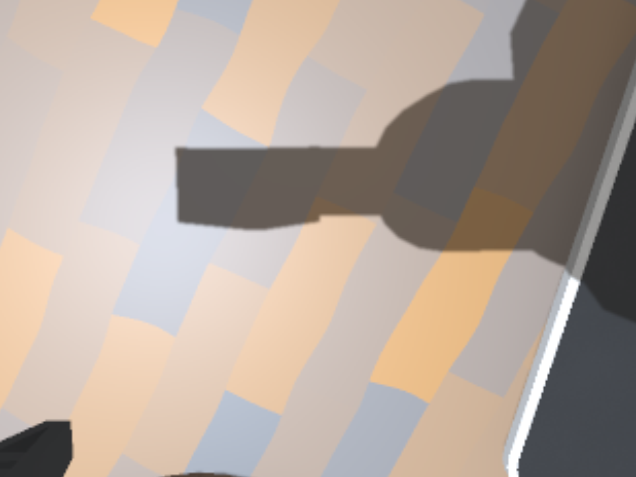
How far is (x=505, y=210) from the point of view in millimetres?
192

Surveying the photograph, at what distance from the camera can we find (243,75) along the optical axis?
185 millimetres

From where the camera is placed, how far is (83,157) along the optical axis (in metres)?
0.187

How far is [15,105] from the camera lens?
185mm

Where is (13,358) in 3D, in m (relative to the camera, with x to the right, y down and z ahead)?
(-0.080, 0.032, 0.196)

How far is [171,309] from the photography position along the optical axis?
0.639 ft

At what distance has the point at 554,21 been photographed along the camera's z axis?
18.4cm

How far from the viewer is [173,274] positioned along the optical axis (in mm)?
193

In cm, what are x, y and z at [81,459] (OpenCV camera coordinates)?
(-6.4, 6.0, 20.2)

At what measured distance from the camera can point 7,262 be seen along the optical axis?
192 millimetres

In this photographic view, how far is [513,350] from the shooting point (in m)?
0.199

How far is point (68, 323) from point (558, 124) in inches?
5.34

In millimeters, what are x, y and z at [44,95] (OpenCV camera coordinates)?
(-68, -35, 184)
